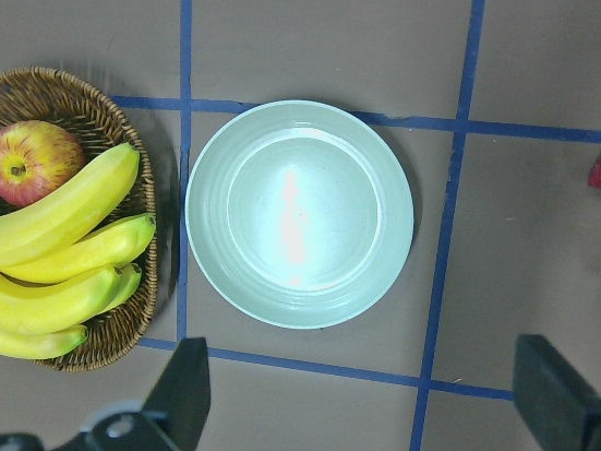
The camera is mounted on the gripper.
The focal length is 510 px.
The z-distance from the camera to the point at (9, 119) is 47.0 cm.
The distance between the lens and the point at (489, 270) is 43.4 cm.
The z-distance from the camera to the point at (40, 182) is 41.7 cm.
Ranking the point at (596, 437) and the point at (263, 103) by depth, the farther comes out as the point at (263, 103).
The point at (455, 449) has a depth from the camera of 47.8 cm.
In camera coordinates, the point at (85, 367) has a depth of 49.0 cm.
